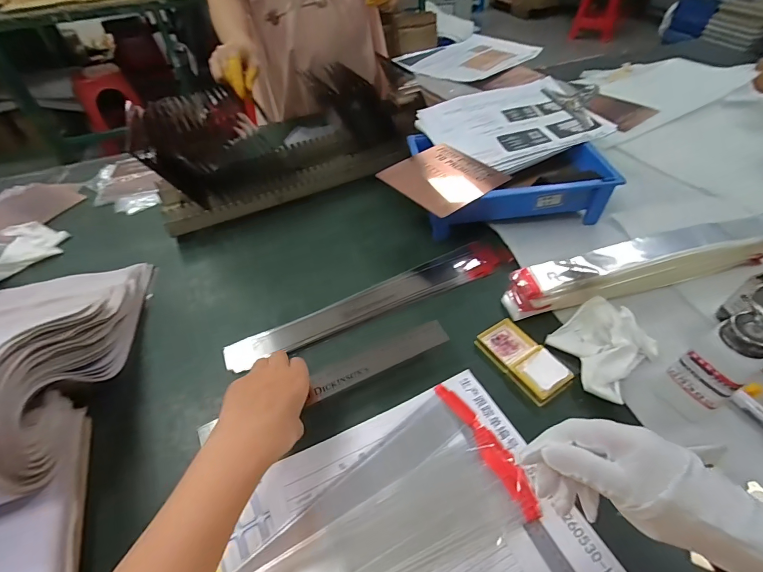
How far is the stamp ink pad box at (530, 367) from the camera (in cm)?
46.7
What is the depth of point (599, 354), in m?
0.444
